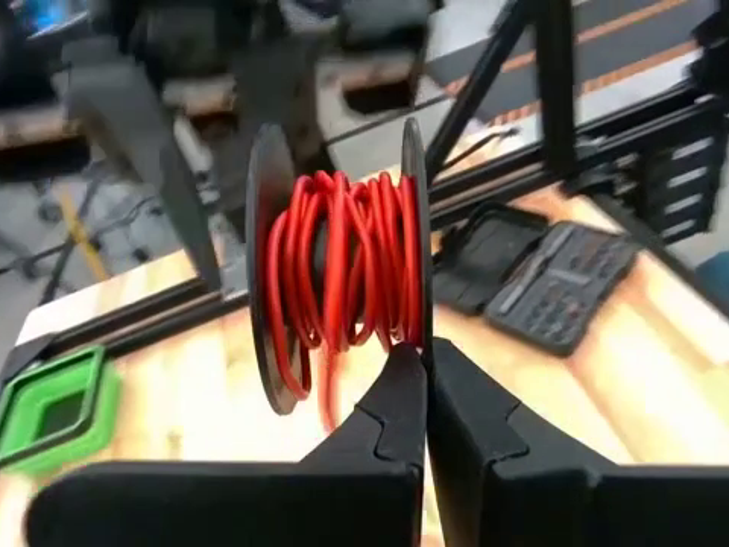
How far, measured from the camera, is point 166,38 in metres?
0.177

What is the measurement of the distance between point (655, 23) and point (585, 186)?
8.582 feet

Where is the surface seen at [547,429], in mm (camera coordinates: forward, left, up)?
(65, -25, -21)

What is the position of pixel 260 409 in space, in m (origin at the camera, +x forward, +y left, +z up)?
(0.497, 0.104, -0.137)

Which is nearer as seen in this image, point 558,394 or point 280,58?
point 280,58

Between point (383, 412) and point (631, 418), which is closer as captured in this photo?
point (383, 412)

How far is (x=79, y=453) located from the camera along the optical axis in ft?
1.667

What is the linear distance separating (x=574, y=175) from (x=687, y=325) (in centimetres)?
25.2

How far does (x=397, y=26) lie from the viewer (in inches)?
7.11

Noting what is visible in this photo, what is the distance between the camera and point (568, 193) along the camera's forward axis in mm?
592

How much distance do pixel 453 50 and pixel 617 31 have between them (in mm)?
932

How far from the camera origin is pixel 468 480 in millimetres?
69

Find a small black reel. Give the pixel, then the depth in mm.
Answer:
(333, 266), 111 mm

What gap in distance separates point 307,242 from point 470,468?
0.210 feet

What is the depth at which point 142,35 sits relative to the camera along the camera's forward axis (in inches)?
6.92

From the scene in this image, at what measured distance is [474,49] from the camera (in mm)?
2975

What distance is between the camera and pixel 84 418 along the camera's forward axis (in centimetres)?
48.7

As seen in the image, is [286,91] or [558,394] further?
[558,394]
